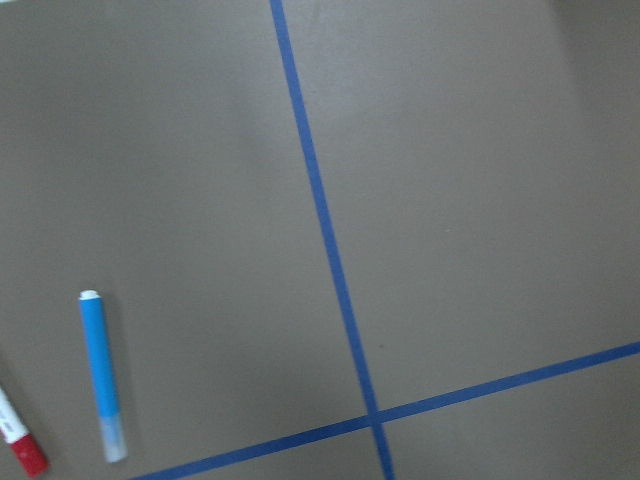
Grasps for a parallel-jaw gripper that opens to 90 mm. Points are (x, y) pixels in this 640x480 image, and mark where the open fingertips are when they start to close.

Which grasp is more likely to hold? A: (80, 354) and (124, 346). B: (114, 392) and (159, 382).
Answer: A

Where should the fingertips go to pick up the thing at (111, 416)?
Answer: [[81, 365], [126, 358]]

